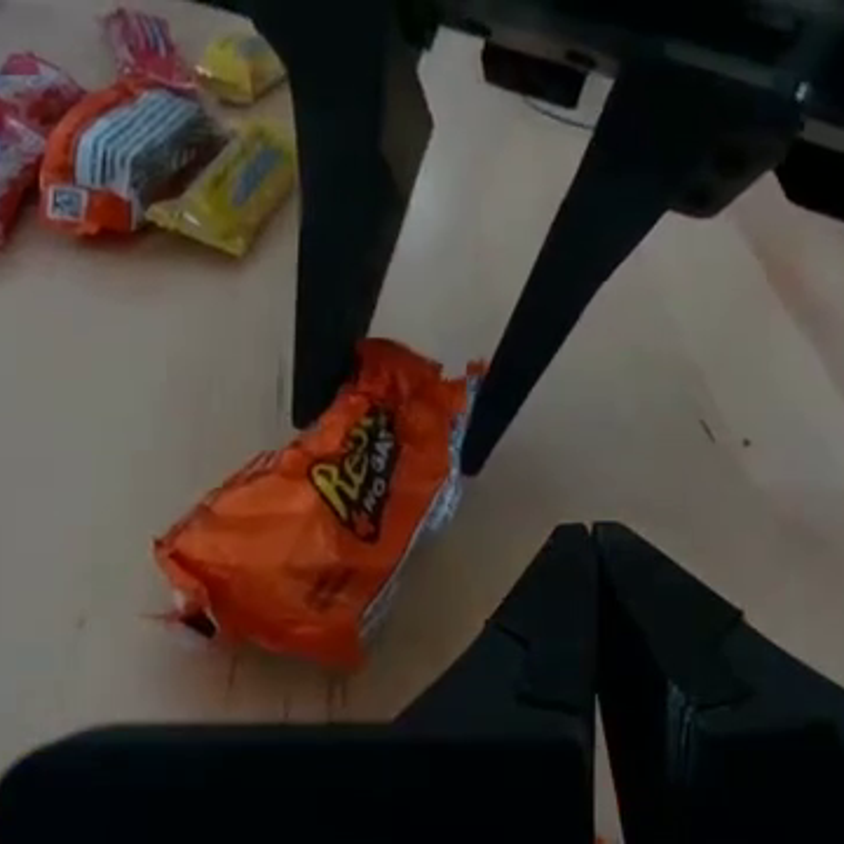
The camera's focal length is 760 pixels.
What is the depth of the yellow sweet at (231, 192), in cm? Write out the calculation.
Real size ≈ 2.1 cm
Edge pixels: (207, 166), (260, 225)
Size in the image = √((260 − 207)² + (225 − 166)²) = 79 px
Distance = focal length × real size / size in the image = 760 × 2.1 / 79 = 20.2 cm
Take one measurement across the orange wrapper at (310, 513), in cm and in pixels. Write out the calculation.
Real size ≈ 5.9 cm
Edge pixels: (235, 641), (407, 350)
Size in the image = √((407 − 235)² + (641 − 350)²) = 338 px
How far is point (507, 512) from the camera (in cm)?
15.5
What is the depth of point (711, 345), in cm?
21.1
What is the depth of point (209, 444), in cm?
15.3
